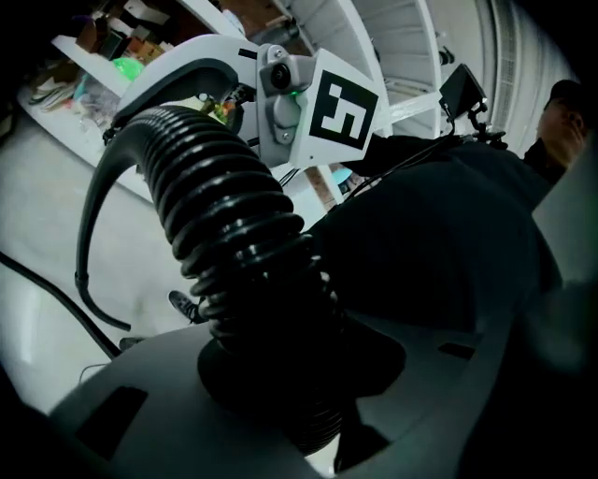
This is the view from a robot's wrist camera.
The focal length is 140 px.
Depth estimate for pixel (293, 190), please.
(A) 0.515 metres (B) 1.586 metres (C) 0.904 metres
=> (C) 0.904 metres
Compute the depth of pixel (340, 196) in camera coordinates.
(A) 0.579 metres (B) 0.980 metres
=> (B) 0.980 metres
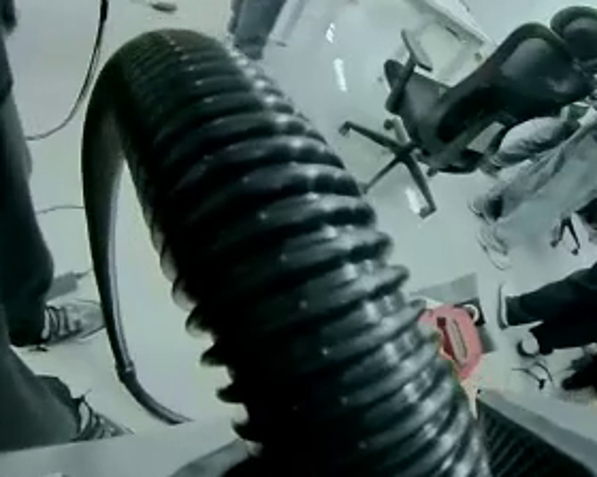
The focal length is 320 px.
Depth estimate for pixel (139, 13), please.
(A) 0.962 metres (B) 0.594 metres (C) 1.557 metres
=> (C) 1.557 metres
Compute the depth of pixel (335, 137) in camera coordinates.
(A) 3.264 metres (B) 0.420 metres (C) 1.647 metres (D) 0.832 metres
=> (C) 1.647 metres
